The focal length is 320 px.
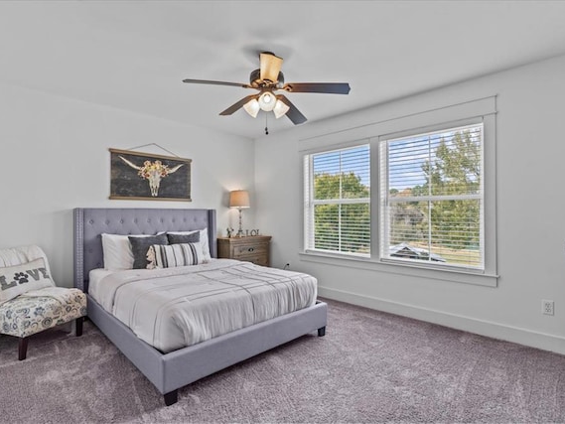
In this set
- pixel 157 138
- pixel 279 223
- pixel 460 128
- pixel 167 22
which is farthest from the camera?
pixel 279 223

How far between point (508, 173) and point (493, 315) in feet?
4.48

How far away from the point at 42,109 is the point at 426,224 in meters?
4.38

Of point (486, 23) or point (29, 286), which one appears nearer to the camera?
point (486, 23)

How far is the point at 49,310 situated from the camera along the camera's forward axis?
8.79ft

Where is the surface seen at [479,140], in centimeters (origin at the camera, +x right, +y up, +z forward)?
(196, 71, 323)

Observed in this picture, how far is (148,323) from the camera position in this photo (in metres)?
2.22

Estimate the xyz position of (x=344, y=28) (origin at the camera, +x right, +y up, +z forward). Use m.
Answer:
(0.44, 1.32, 2.30)

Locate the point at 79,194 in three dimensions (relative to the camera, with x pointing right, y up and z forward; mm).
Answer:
(-2361, 208, 3655)

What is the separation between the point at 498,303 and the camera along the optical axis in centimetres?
309

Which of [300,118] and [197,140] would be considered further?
[197,140]

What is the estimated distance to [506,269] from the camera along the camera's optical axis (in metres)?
3.04

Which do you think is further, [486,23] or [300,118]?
[300,118]

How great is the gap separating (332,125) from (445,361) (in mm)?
3094

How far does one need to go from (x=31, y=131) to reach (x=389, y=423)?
13.6 feet

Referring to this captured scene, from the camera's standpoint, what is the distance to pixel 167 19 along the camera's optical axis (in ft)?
7.08

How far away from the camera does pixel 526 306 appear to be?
294cm

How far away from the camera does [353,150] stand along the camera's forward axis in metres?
4.28

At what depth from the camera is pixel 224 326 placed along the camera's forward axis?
2.38 meters

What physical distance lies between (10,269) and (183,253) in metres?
1.56

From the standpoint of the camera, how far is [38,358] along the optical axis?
2.59 metres

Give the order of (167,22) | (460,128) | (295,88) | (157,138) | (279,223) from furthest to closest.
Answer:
1. (279,223)
2. (157,138)
3. (460,128)
4. (295,88)
5. (167,22)

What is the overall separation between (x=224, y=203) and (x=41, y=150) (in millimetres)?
2491
